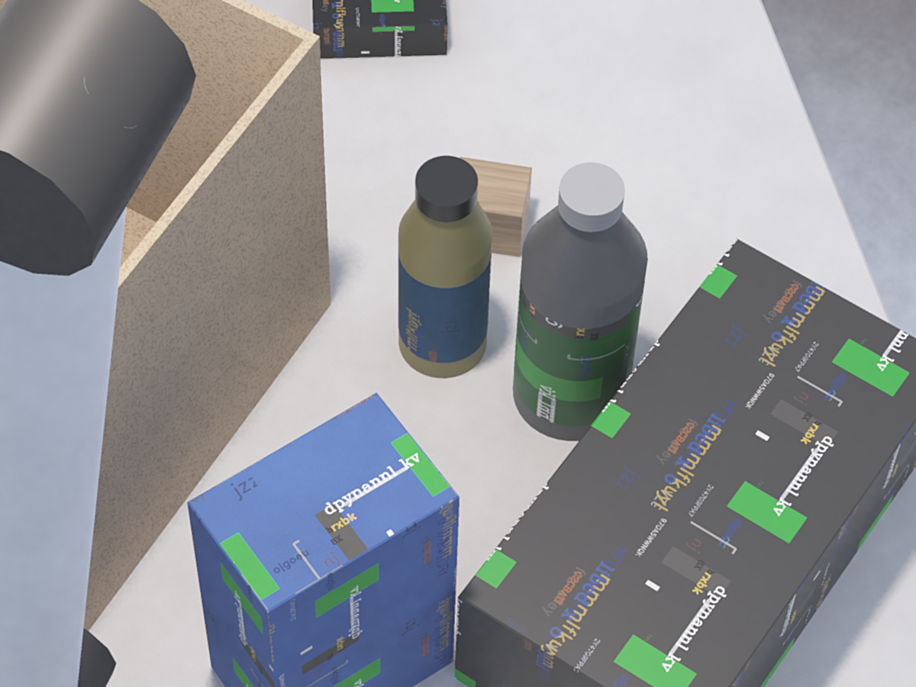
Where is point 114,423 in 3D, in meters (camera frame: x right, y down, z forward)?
(-0.154, 0.036, 1.141)

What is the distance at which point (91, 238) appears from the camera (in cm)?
69.8

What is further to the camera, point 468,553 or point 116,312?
point 468,553

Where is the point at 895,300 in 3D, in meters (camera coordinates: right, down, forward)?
(0.397, -0.039, 2.312)

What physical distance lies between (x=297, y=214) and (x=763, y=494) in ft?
0.856

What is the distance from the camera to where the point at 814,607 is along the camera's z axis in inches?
48.47

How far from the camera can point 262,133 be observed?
1.143m

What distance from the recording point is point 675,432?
3.927 ft

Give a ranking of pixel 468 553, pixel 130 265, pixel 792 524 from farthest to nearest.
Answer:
pixel 468 553
pixel 792 524
pixel 130 265

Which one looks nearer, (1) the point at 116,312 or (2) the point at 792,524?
(1) the point at 116,312

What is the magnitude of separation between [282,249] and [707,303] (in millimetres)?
208

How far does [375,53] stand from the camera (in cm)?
142.3

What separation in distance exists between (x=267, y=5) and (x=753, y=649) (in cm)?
51.0

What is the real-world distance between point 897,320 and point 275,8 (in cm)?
100.6

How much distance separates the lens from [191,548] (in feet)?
4.126

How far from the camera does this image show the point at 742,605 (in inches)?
45.22

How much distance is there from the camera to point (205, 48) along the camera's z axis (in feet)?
3.938
